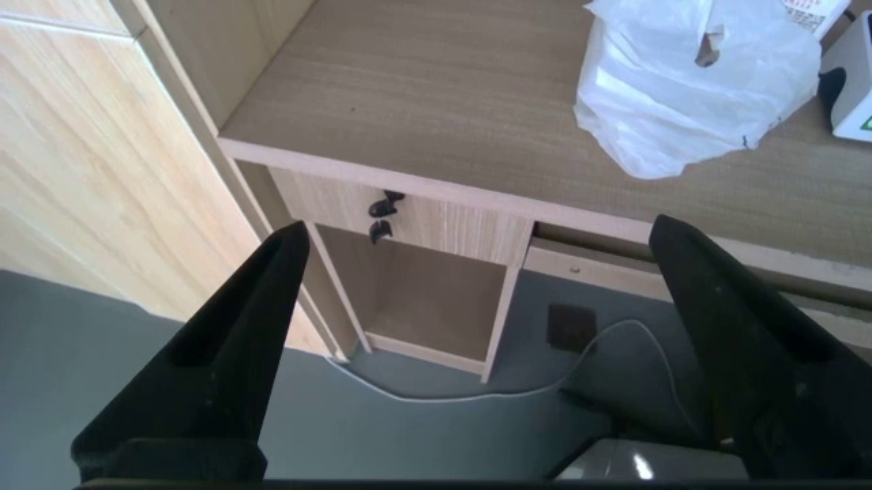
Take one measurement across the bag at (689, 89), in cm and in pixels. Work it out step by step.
Physical size ≈ 18.8 cm
Edges: (578, 89), (815, 89)
Size in the image = 815 - 578 = 237 px
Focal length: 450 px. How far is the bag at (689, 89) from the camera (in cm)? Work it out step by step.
Depth = focal length * physical size / size in the image = 450 * 18.8 / 237 = 35.7 cm
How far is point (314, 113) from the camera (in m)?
0.440
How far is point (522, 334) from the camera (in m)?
1.050
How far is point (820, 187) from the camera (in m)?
0.393
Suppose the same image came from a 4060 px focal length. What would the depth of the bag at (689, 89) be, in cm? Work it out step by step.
Depth = focal length * physical size / size in the image = 4060 * 18.8 / 237 = 322.1 cm
